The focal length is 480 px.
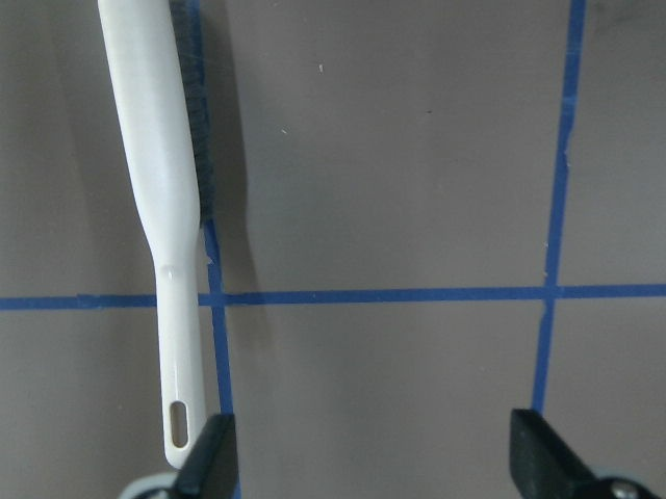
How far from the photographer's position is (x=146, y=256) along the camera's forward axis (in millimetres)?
345

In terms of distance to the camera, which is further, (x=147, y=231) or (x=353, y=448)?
(x=353, y=448)

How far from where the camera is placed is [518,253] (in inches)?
13.60

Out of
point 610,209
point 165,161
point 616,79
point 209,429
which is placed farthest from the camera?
point 610,209

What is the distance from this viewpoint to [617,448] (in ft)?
1.27

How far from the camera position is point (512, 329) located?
1.185 ft

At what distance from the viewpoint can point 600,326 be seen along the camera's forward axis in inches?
14.21

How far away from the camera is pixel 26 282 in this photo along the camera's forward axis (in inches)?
13.74

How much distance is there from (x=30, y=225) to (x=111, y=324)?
0.09 metres

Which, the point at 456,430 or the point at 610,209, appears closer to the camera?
the point at 610,209

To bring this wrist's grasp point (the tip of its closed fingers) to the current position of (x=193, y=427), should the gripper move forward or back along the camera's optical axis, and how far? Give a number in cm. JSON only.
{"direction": "forward", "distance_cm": 12.4}

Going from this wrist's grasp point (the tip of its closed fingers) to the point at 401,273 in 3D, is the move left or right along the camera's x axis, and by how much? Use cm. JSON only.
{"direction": "right", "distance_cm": 3.4}

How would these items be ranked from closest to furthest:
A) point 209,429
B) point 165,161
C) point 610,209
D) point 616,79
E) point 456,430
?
point 209,429 → point 165,161 → point 616,79 → point 610,209 → point 456,430

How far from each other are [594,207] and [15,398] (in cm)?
45.8

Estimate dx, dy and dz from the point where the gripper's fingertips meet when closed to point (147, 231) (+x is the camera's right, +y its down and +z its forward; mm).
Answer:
(-123, -69, 122)

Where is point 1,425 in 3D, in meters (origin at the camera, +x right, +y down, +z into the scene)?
(-0.269, 0.143, 0.380)

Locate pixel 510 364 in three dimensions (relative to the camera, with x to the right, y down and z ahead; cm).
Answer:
(13.1, 9.1, 36.9)

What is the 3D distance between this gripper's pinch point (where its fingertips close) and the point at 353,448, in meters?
0.25

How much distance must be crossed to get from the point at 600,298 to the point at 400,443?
0.624 ft

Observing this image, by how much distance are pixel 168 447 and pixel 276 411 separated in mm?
108

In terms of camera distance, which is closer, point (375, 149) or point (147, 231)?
point (147, 231)

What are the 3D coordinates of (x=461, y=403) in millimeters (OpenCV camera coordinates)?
(96, 124, 377)

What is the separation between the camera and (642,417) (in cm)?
38.1

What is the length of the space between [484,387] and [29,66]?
0.39 metres

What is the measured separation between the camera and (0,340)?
361mm

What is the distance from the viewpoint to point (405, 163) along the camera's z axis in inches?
12.93

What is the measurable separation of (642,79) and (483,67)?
106mm
